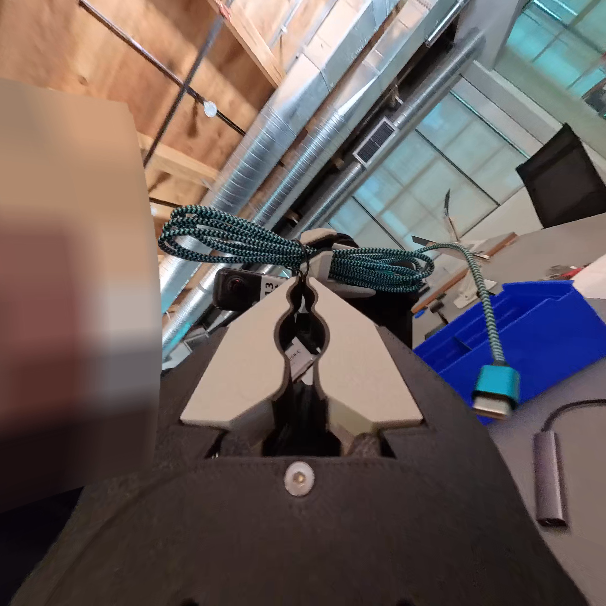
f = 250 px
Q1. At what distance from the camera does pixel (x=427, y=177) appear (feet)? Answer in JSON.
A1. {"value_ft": 15}

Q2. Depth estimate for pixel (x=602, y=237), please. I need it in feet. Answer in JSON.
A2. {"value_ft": 2}

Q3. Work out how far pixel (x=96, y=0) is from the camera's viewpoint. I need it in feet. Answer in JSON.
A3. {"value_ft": 5}

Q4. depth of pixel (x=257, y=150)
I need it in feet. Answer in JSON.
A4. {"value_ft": 9}

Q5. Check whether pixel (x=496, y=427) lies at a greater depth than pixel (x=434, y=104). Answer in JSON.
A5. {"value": false}

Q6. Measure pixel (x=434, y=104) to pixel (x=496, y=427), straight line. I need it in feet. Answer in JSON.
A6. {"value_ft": 19}

